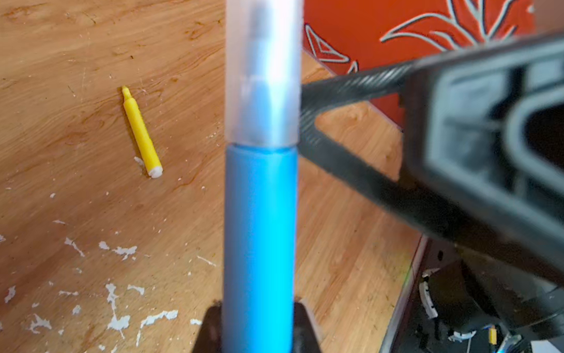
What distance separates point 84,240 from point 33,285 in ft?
0.157

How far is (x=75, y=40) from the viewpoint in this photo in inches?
16.00

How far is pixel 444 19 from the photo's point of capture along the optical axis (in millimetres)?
564

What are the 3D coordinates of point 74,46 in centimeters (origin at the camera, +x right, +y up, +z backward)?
(-26.3, 15.4, -40.1)

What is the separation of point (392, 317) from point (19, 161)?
0.408m

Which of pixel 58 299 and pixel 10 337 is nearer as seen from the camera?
pixel 10 337

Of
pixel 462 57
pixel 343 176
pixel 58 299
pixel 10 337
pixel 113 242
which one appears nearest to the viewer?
pixel 462 57

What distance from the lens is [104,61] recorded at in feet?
1.346

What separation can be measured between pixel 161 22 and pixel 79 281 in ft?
1.196

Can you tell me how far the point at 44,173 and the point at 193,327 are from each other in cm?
19.3

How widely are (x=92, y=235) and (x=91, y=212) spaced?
0.068 feet

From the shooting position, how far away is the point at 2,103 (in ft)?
1.072

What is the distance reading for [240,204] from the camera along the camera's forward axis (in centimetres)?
6.7

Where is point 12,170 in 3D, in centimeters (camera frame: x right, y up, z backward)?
(-25.1, 0.6, -30.2)

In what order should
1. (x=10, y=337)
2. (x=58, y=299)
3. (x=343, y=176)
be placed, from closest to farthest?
(x=343, y=176) < (x=10, y=337) < (x=58, y=299)

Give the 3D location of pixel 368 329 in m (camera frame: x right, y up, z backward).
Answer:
(0.085, -0.141, -0.389)

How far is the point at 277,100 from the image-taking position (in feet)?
0.205

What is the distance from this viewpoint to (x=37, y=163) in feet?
1.037

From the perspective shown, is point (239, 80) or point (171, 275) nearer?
point (239, 80)

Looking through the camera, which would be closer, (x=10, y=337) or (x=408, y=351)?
(x=10, y=337)

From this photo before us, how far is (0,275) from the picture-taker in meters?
0.265

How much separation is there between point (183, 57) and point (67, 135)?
19.8 centimetres

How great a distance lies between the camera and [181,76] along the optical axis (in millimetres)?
454
